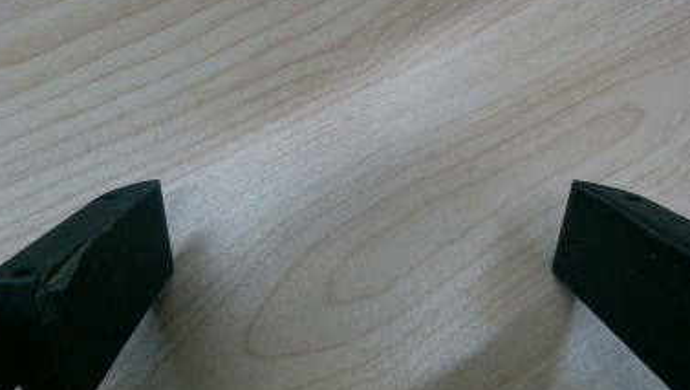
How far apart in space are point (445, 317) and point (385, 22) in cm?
6.2

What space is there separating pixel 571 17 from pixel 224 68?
0.078 metres

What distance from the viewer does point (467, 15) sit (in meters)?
0.089

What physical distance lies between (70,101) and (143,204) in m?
0.042

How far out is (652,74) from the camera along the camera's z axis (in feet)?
0.280

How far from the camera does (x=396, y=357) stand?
61 millimetres

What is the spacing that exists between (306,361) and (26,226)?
0.053 meters

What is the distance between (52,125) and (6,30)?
29 mm

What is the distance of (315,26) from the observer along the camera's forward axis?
0.280 feet

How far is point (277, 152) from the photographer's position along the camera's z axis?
73 millimetres

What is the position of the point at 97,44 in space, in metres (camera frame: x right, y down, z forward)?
(-0.052, -0.032, 0.081)

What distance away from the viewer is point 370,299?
0.211 feet

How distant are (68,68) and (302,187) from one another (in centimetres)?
5.5

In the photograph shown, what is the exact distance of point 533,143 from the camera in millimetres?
77

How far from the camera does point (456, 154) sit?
0.247ft

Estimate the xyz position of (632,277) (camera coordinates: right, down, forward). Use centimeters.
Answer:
(3.6, 1.0, 5.1)

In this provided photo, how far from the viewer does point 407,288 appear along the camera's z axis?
6.5cm

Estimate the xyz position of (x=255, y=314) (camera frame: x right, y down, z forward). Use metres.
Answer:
(-0.014, 0.019, 0.063)

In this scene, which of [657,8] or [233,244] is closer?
[233,244]
